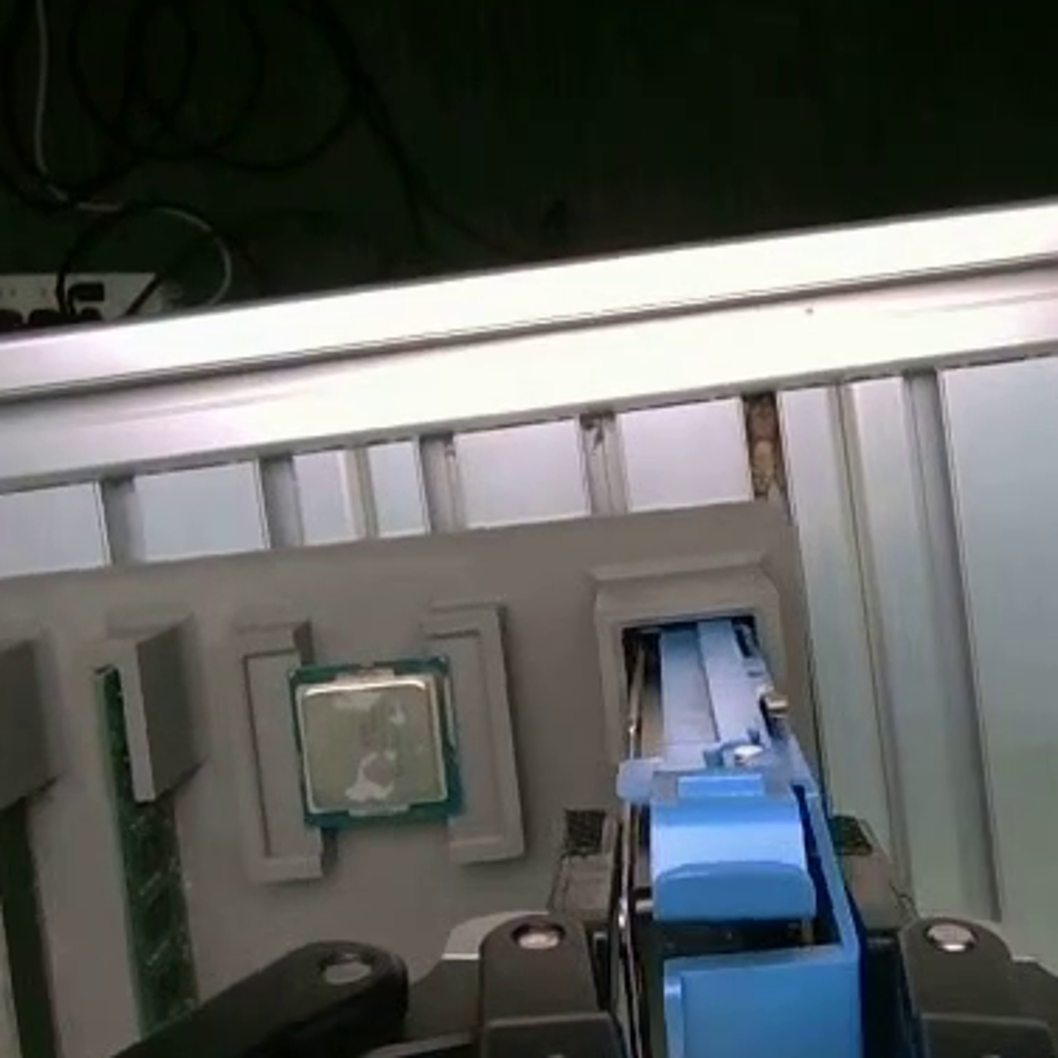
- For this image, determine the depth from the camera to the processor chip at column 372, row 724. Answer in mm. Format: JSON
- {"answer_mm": 253}
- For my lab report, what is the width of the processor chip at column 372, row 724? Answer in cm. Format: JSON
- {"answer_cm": 3.4}
